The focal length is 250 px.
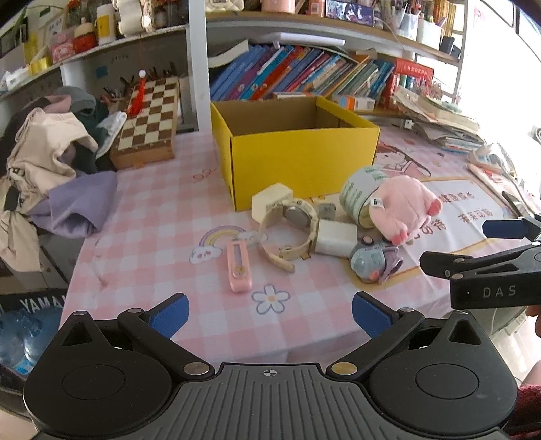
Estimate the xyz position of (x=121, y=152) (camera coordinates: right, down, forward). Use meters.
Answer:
(-0.318, -0.173, 0.449)

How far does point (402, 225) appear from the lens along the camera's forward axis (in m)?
0.256

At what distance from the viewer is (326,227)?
1.020ft

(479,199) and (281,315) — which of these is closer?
(281,315)

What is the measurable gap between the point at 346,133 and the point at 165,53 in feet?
2.465

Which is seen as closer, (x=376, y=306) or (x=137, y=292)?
(x=376, y=306)

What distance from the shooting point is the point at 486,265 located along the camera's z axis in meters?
0.107

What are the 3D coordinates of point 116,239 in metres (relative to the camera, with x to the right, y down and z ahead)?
(-0.229, 0.009, 0.323)

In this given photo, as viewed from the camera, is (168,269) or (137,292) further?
(168,269)

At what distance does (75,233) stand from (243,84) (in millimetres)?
591

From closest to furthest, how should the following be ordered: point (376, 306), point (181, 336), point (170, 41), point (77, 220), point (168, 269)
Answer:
point (376, 306) < point (181, 336) < point (168, 269) < point (77, 220) < point (170, 41)

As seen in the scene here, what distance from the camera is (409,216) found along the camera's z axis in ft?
0.829

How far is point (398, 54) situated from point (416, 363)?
3.921 ft

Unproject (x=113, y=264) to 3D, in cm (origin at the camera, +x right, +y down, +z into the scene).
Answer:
(-21.1, 4.1, 28.9)

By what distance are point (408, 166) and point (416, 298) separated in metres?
0.376

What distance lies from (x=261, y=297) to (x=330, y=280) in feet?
0.271

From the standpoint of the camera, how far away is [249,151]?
0.316m

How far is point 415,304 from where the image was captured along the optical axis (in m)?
0.256

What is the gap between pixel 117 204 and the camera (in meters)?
0.385

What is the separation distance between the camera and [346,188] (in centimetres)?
32.8

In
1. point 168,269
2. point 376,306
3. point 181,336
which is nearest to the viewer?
point 376,306

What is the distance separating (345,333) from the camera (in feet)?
0.771

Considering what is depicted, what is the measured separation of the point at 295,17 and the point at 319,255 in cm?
61.5
